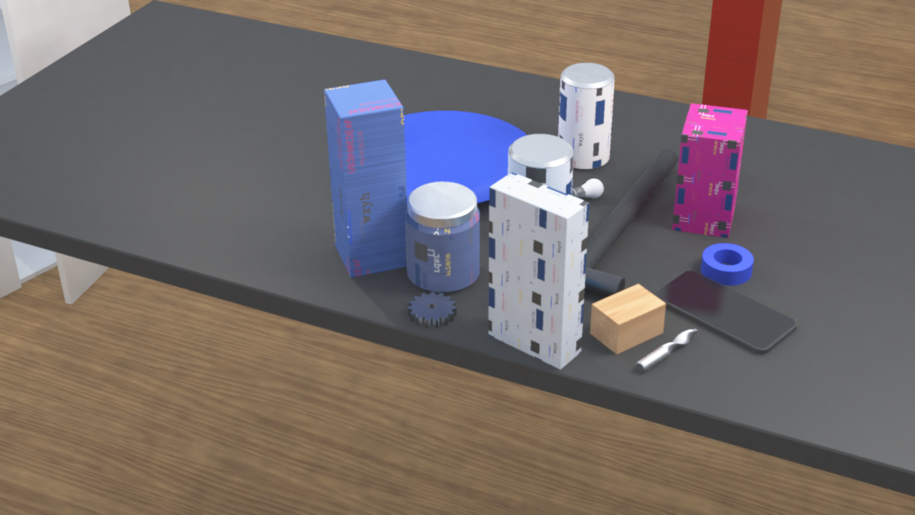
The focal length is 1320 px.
Where along the depth axis is the block at pixel 627,318, counting from the camera?

4.4 ft.

Can you tell if the spot at 588,325 is closer to the camera than the spot at 898,123?

Yes.

Need to know how much deeper the spot at 846,55 is than the gear at pixel 432,310.

6.8 ft.

